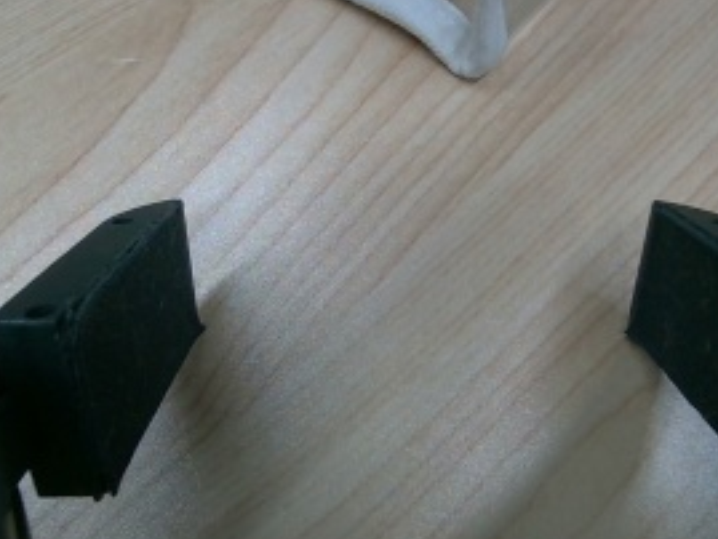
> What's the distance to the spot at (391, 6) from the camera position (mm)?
It's 127 mm away.
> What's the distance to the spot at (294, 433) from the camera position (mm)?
It's 98 mm away.
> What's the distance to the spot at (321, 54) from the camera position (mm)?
It's 128 mm away.
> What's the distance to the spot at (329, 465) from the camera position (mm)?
It's 96 mm away.
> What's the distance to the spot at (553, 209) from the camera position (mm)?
It's 113 mm away.
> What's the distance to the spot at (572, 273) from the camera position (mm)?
It's 108 mm away.
